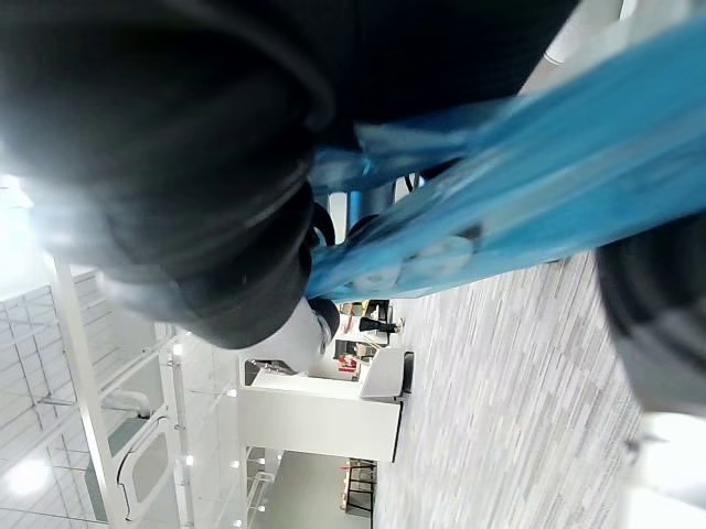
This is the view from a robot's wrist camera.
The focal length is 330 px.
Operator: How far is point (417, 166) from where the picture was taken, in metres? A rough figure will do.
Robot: About 0.07 m
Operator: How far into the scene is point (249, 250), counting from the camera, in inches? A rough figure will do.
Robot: About 3 in
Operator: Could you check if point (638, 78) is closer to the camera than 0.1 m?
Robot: Yep
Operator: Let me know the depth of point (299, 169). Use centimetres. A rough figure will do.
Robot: About 6 cm
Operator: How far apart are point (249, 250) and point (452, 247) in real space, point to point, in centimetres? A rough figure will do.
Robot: About 6 cm
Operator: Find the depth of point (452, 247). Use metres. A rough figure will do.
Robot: About 0.09 m
